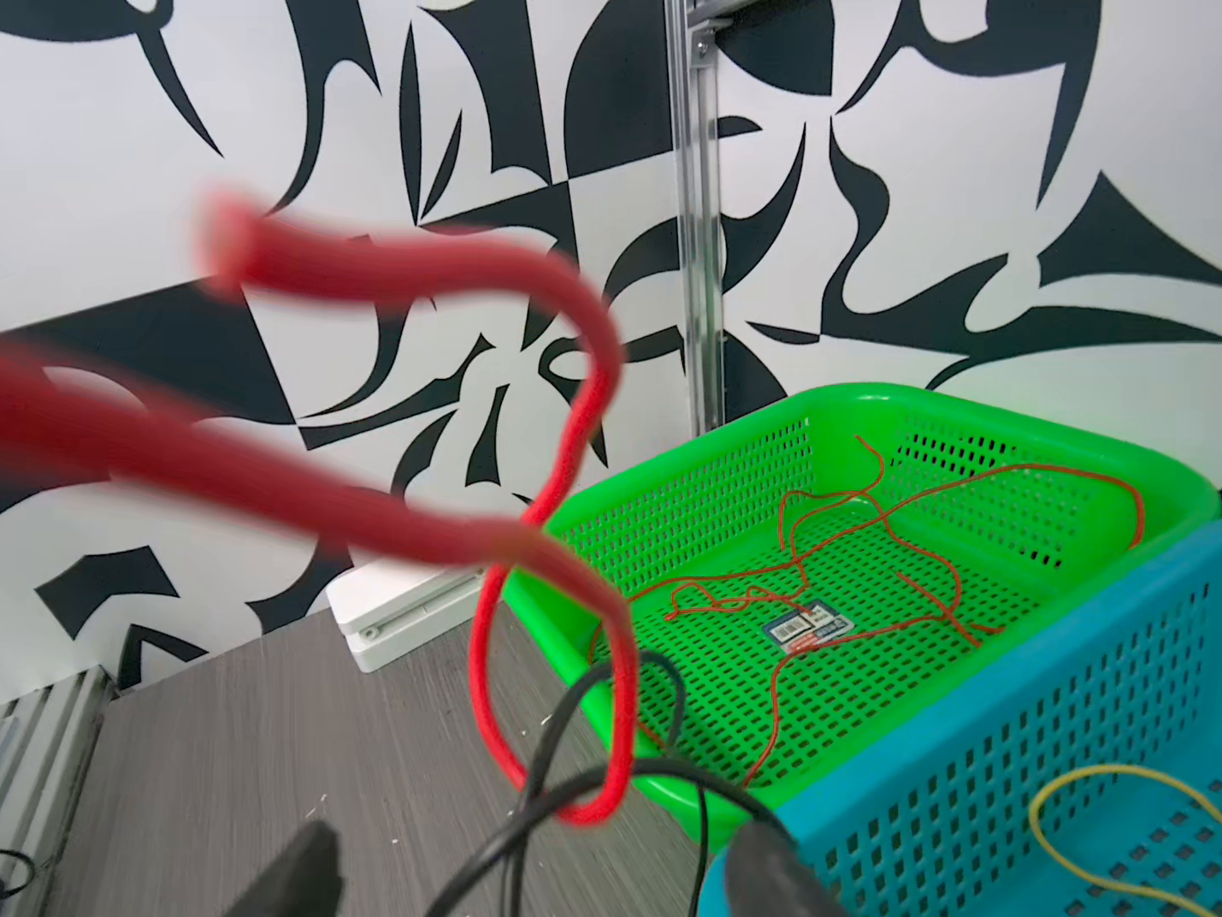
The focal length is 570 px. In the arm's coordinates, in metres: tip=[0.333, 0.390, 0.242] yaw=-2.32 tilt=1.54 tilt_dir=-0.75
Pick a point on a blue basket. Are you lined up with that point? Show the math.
Blue basket: at (953, 798)
Spot straight below the gripper: (547, 845)
Error right in the image: about 0.138 m
Error up in the image: about 0.094 m
Image right, in the arm's axes = (cos(yaw), sin(yaw)) = (cos(-2.32), sin(-2.32)) = (-0.681, -0.732)
Image up, in the arm's axes = (-sin(yaw), cos(yaw)) = (0.732, -0.681)
Move = error right * image right + error up * image up = 0.138 * (-0.681, -0.732) + 0.094 * (0.732, -0.681) = (-0.025, -0.165) m
Target = tip + move = (0.333, 0.390) + (-0.025, -0.165) = (0.308, 0.225) m
Length of the move = sqrt((-0.025)^2 + (-0.165)^2) = 0.167 m
Lined up (within 0.02 m)? 0.167 >= 0.02, so no
